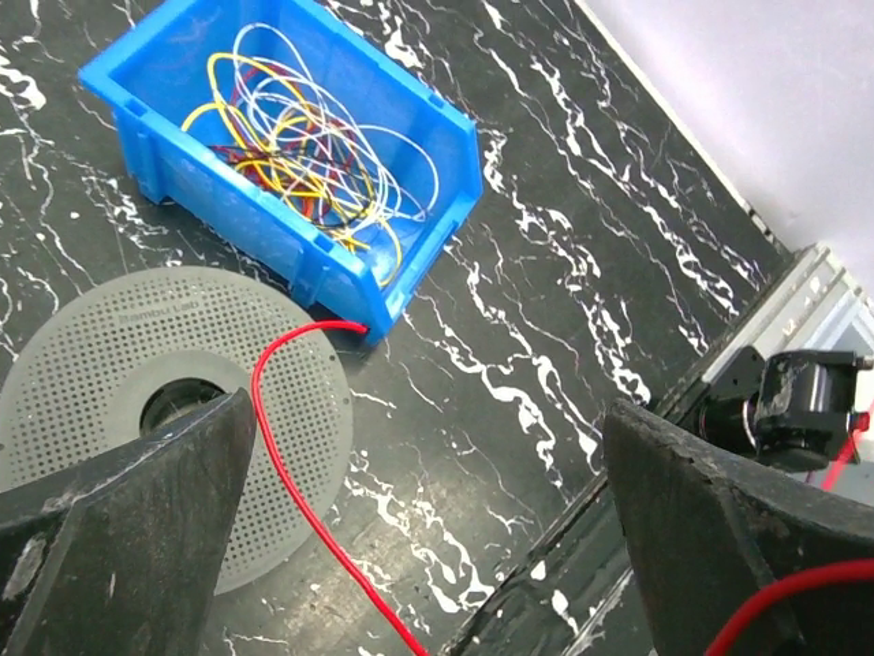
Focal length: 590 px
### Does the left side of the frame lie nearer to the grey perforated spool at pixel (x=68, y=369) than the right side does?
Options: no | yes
yes

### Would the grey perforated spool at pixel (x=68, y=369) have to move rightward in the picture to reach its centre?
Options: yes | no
yes

